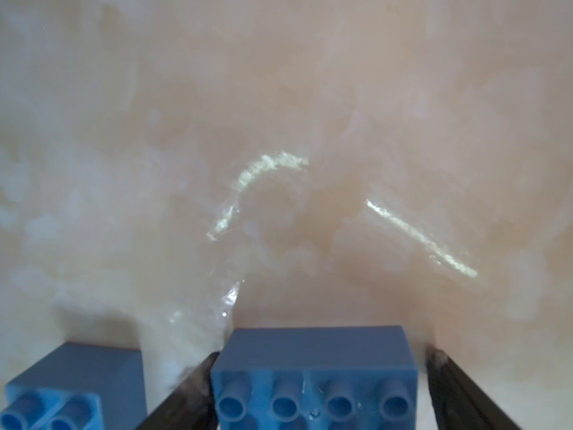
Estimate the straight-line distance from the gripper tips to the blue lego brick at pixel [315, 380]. The distance from the fingertips to the blue lego brick at pixel [315, 380] is 2.0 centimeters.
